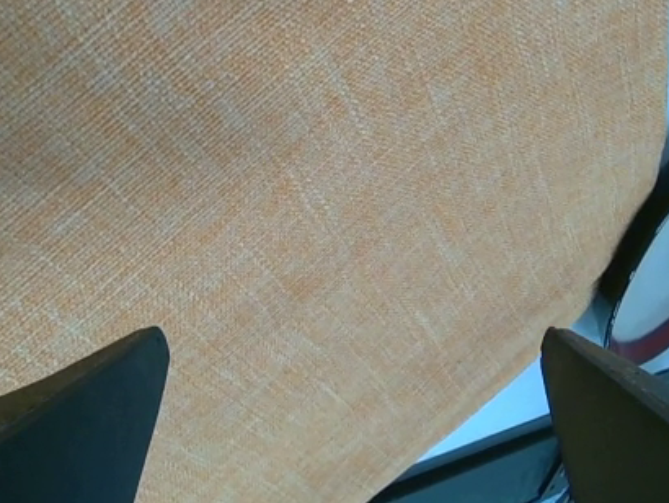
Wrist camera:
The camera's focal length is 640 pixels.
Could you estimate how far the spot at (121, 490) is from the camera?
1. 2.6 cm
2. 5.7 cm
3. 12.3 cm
3
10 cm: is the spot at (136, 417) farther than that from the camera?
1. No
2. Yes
2
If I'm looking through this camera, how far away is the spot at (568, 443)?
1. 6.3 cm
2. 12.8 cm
2
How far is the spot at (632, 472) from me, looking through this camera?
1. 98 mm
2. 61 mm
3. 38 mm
1
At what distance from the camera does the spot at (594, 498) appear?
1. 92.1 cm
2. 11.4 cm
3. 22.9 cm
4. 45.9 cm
2
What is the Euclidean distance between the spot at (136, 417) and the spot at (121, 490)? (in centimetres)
1.5 cm
